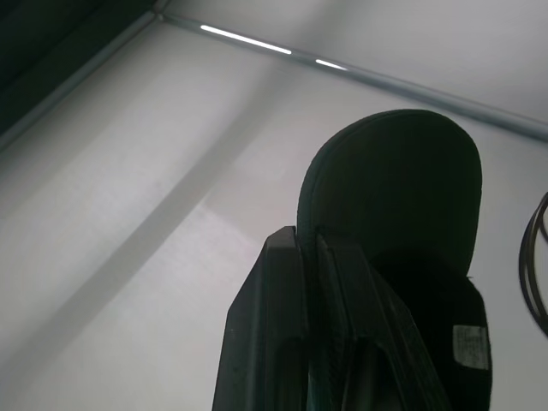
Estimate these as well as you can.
Input: Tell which is farther away: pixel (531,133) or pixel (347,346). Reply in plain English.
Output: The more distant is pixel (531,133).
Input: Find the distance between pixel (213,180) and the camera. Reply in plain English.
Output: Close to 0.871 meters.
Input: How far from pixel (340,248) is pixel (531,133)? Reply in plain English.
Output: I'd say 0.824 meters.
